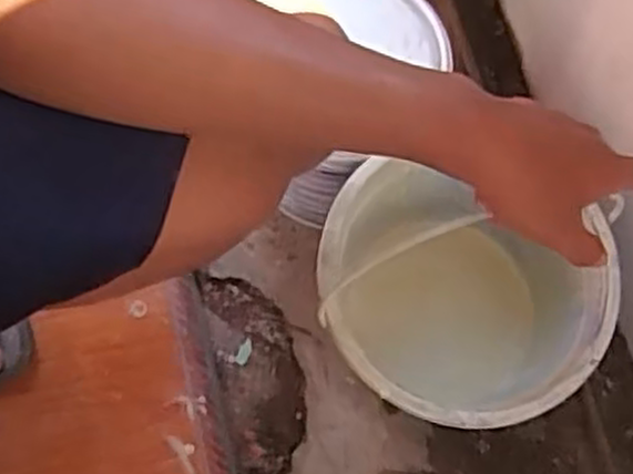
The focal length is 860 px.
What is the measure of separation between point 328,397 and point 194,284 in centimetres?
17.0

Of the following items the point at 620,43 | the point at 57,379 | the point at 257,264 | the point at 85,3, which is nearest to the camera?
the point at 85,3

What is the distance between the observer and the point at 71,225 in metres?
0.447

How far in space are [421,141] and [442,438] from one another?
0.418 m

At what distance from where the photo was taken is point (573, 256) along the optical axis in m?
0.514

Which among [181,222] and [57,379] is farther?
[57,379]

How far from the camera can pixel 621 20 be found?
2.129 ft

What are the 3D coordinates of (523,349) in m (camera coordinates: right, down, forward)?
(0.195, 0.106, 0.810)

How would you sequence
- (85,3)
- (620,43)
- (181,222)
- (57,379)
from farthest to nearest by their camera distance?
(57,379) → (620,43) → (181,222) → (85,3)

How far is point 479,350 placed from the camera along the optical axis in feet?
2.715

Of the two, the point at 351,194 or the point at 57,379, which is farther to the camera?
the point at 57,379

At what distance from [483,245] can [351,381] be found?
0.181m

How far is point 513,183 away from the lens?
465mm

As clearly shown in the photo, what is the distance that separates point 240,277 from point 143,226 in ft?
1.271

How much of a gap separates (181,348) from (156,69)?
413 mm

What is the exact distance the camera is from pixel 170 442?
75.4 cm

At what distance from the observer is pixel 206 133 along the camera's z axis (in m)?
0.449

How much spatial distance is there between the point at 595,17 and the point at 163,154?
0.414 meters

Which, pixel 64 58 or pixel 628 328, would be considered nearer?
pixel 64 58

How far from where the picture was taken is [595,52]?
702mm

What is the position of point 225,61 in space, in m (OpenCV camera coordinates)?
(-0.044, -0.086, 0.420)

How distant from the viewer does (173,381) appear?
772 mm

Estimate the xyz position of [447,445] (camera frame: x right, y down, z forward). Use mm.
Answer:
(120, 191, 788)
